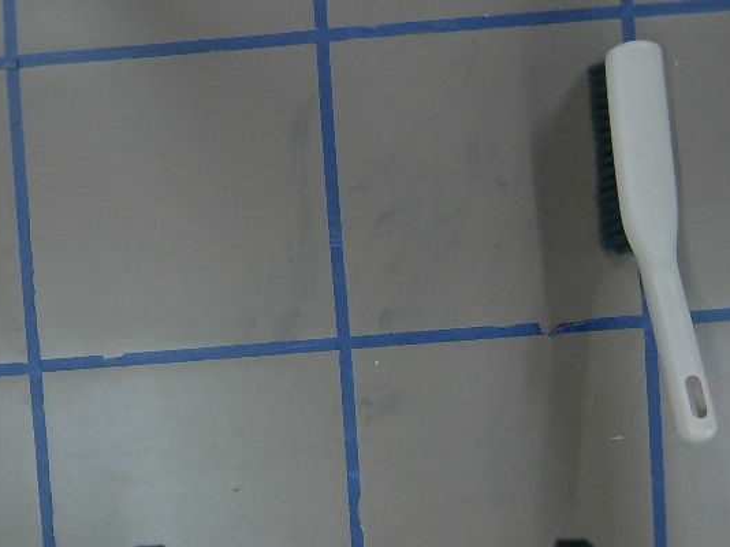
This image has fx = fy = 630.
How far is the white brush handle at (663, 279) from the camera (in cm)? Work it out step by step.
Physical size ≈ 27.6 cm
Opposite edges: (628, 43), (687, 440)
Size in the image = √((687 − 628)² + (440 − 43)²) = 401 px
Distance from the camera = focal length × physical size / size in the image = 630 × 27.6 / 401 = 43.4 cm
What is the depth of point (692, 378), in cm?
41.7
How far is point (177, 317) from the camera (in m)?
0.500
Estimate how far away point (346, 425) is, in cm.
50.1
